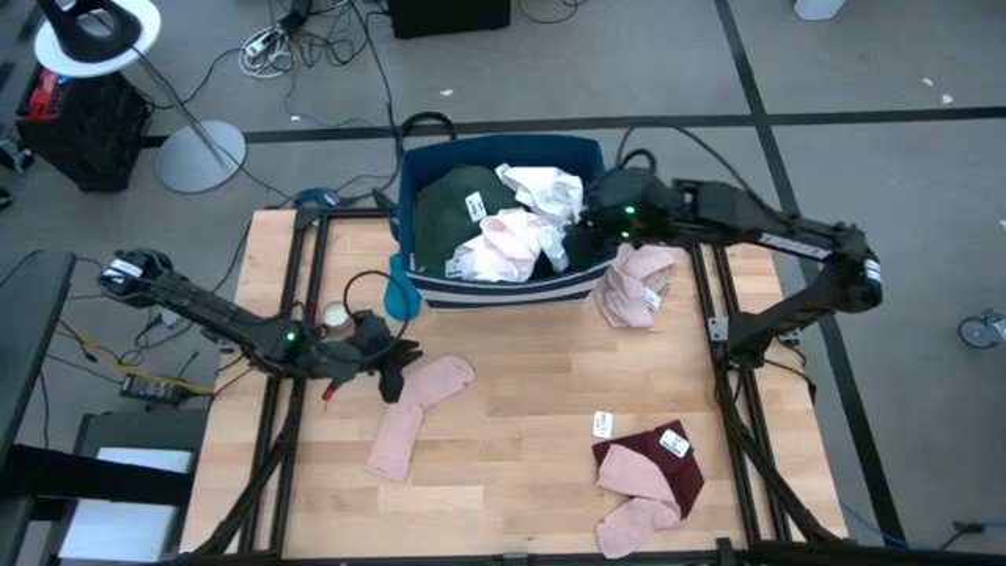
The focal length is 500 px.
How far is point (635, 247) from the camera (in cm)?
73.0
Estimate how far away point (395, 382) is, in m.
0.829
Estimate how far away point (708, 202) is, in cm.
62.3
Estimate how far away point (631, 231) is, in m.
0.709
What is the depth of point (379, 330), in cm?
83.7
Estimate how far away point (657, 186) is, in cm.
61.5
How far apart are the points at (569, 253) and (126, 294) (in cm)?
65.3
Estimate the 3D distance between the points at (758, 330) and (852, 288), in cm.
22.6
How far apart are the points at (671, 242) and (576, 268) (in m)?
0.143
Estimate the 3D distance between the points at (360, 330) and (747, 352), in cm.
69.2
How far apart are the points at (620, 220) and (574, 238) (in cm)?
7.0
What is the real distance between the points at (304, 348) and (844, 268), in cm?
78.4
